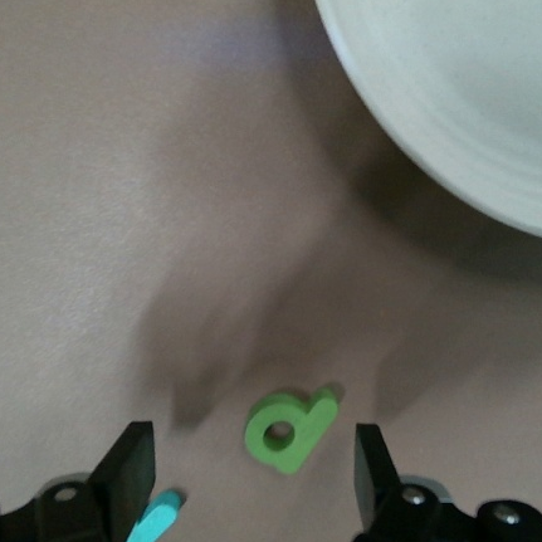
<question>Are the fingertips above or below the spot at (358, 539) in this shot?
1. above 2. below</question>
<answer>1</answer>
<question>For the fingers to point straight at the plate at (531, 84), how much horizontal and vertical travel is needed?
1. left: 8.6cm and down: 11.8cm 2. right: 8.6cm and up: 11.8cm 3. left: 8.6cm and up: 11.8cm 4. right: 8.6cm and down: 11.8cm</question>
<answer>2</answer>
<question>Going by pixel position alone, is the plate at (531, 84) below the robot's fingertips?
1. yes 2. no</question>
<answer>2</answer>
